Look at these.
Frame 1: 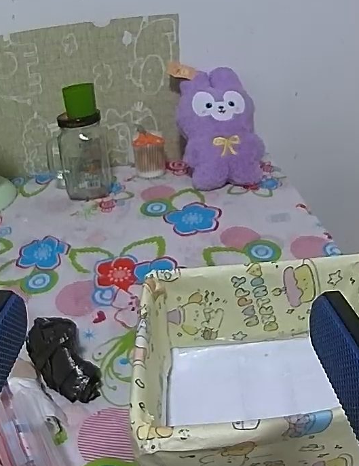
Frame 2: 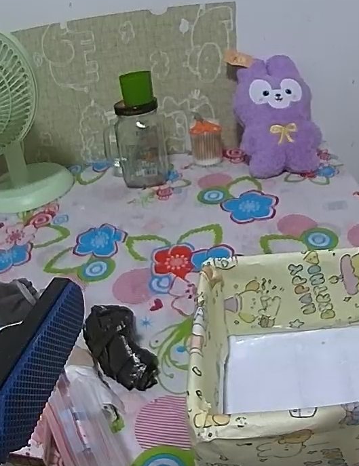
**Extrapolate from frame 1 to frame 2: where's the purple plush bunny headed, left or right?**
right

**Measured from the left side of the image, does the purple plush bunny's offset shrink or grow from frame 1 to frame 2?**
grow

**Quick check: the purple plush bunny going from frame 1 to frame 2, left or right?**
right

